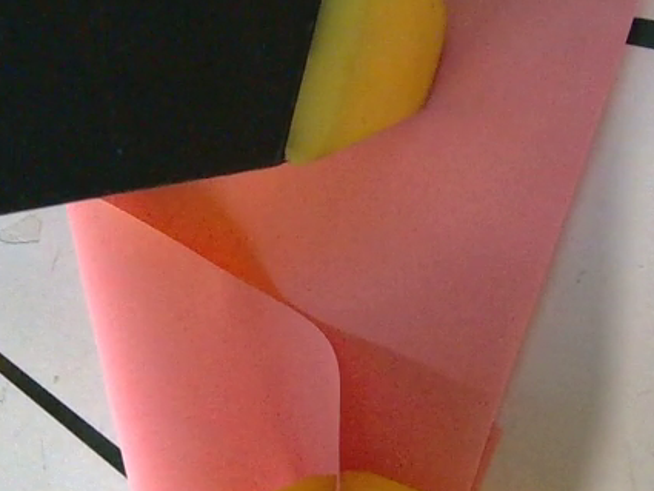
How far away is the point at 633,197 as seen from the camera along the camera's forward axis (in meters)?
0.083

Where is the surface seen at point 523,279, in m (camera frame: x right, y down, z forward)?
(0.028, 0.005, 0.088)

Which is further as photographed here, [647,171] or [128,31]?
[647,171]

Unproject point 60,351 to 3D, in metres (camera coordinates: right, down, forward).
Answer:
(-0.057, 0.023, 0.129)

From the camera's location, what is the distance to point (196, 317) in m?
0.112

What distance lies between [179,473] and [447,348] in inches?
2.14

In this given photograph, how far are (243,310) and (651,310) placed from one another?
64 mm

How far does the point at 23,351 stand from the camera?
13.5cm

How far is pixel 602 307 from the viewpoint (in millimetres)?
82

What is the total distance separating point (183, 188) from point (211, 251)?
0.015 m

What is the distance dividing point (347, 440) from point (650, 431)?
4.3 cm

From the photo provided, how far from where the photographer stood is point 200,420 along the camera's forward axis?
0.352ft

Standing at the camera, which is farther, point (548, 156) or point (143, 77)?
point (548, 156)

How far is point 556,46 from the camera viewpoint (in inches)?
3.61

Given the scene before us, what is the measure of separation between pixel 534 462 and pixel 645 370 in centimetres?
1.9

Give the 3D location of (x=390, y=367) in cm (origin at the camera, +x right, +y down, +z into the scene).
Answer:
(1.0, 1.9, 9.5)

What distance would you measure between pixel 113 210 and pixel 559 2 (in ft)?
0.303

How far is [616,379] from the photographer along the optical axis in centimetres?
8.0

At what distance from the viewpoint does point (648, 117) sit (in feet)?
0.276

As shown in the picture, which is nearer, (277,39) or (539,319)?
(277,39)

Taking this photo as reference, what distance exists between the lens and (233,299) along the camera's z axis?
109 mm
